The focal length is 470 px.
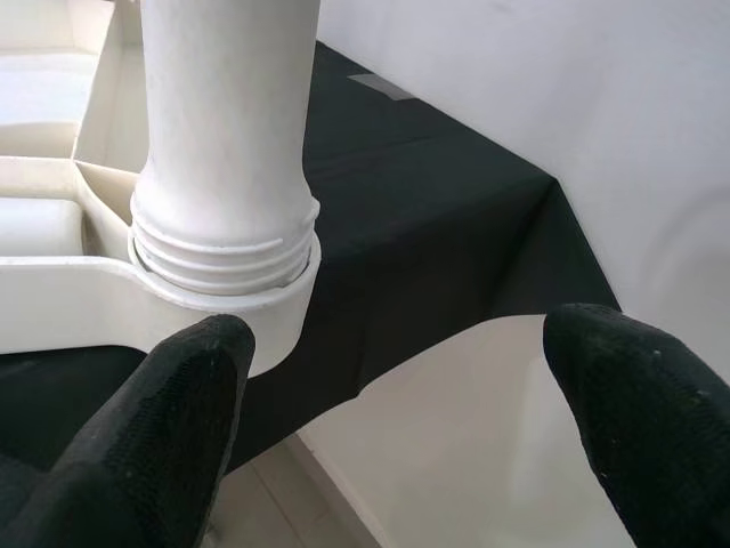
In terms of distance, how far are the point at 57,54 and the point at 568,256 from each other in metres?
0.392

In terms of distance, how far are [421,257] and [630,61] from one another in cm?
18.4

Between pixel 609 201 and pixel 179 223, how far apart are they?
0.299 metres

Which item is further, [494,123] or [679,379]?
[494,123]

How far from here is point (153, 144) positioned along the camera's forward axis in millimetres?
128

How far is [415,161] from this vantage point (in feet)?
1.037

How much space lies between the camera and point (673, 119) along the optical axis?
0.284 metres

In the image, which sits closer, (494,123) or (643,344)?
(643,344)

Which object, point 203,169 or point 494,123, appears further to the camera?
point 494,123

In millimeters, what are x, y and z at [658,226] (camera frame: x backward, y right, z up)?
(-308, 194, 31)

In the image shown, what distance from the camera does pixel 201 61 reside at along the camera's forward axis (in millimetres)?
107

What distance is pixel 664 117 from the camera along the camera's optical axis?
287mm

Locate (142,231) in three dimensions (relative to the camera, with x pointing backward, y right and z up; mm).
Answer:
(-136, -67, 13)

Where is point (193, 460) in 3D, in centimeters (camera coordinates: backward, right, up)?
(-7.0, -2.7, -2.8)

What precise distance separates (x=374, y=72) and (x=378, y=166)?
0.650ft

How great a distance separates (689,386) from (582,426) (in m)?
0.024

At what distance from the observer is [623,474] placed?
7.4 centimetres

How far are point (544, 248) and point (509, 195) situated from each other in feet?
0.206

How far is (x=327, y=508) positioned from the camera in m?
0.857

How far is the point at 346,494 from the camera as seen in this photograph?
0.813 metres

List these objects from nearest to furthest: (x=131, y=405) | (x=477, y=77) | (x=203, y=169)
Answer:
1. (x=131, y=405)
2. (x=203, y=169)
3. (x=477, y=77)

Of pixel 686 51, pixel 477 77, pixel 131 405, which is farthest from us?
pixel 477 77

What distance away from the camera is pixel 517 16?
0.335 m
